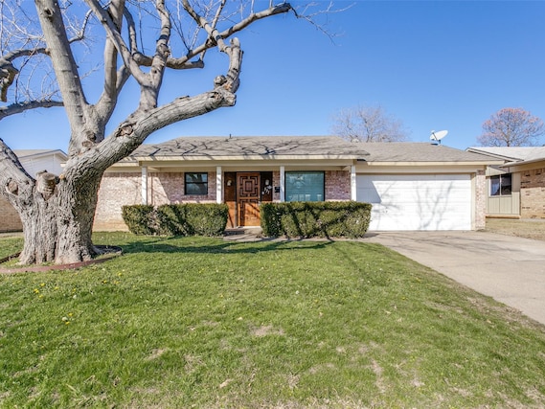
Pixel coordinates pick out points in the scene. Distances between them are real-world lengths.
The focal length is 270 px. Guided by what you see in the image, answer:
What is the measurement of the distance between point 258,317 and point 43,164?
1916cm

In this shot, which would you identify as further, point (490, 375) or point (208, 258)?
point (208, 258)

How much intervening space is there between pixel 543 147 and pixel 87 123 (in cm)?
2277

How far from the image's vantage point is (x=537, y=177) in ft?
46.0

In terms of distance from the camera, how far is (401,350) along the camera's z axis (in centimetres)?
219

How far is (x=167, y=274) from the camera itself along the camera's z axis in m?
4.18

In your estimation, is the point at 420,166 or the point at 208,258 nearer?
the point at 208,258

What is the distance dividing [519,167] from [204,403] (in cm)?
1954

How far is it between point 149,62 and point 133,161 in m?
4.95

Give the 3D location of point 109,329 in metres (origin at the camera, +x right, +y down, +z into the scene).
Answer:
(-1.47, 1.13, 2.46)

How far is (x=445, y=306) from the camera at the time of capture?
3.13m

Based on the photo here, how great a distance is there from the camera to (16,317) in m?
2.66

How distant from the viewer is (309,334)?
2415mm

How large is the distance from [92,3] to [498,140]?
3828 centimetres

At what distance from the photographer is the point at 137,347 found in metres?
2.18

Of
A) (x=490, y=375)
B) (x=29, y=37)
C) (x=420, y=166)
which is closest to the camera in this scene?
(x=490, y=375)

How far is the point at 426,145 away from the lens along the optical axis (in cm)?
1351

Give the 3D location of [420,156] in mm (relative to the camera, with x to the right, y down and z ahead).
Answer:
(6082, -1961, 11016)

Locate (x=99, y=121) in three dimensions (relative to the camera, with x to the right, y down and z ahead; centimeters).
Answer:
(-323, -155, 506)

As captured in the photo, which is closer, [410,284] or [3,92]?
[410,284]

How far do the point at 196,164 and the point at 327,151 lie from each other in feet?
15.7

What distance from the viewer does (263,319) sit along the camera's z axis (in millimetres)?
2716

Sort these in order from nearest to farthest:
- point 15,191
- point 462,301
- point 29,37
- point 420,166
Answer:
point 462,301 < point 15,191 < point 29,37 < point 420,166
